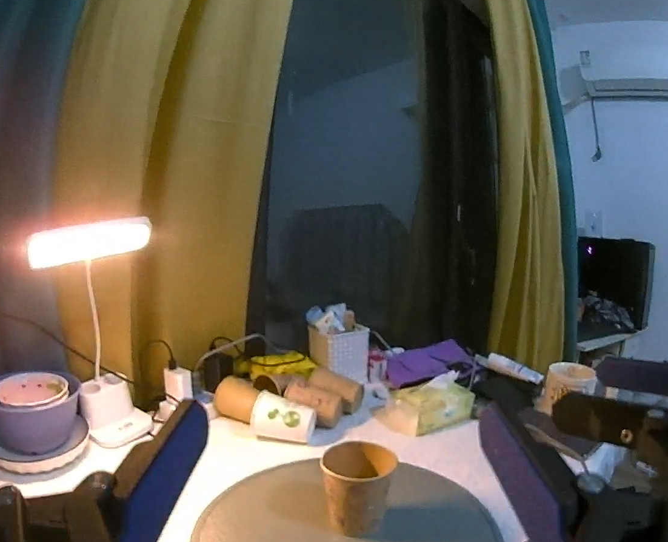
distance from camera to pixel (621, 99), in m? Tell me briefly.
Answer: Maybe 1.779 m.
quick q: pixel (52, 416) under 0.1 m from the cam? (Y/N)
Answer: N
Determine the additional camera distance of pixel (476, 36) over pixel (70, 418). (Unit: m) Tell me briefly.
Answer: Something like 1.075 m.
